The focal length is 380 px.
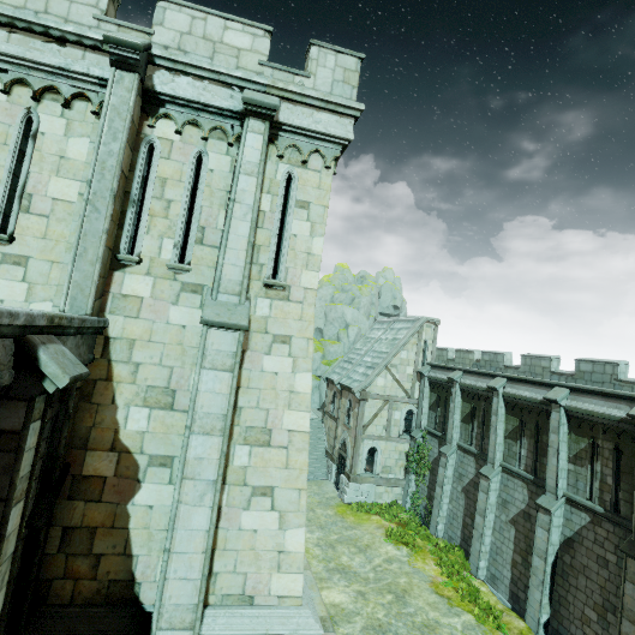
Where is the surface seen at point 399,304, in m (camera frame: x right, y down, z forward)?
(12.95, -2.34, 62.47)

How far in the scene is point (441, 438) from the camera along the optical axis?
85.4ft

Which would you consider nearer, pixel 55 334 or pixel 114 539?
pixel 55 334

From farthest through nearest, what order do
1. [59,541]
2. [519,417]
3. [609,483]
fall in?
1. [519,417]
2. [609,483]
3. [59,541]

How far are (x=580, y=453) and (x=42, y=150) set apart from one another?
68.1 feet

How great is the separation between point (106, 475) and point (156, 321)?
2.86m

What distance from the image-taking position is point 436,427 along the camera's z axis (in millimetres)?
26788

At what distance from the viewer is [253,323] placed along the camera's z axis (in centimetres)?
779

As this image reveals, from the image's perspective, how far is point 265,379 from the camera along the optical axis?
25.4ft

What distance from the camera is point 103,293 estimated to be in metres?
7.10

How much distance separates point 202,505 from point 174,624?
5.91 feet

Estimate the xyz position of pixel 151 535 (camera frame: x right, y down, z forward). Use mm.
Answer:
(-2963, 3856, 6944)

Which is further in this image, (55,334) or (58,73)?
(58,73)

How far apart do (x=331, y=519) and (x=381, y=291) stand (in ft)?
141

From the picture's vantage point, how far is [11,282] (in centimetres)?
670

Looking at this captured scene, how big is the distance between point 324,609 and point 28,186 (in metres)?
10.1

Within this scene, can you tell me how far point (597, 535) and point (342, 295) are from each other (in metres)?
32.9

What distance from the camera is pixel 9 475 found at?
4120 mm

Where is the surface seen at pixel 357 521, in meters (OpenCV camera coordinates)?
(2.35, 12.42, 24.57)

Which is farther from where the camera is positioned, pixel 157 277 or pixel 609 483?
pixel 609 483

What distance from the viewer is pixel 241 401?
7576mm

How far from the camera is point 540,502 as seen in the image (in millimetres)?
17480

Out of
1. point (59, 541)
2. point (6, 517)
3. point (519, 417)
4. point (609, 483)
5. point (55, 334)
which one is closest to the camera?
point (6, 517)
